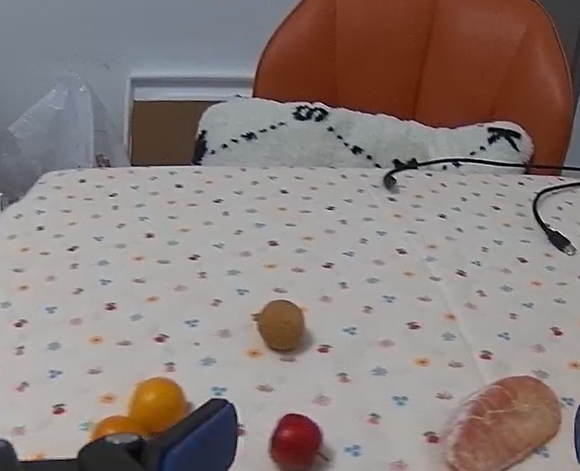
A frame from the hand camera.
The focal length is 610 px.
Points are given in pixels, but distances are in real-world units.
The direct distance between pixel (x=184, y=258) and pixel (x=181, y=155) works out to 1325 mm.
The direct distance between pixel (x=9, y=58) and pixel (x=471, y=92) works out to 1396 mm.
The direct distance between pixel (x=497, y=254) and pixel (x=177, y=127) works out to 1351 mm.
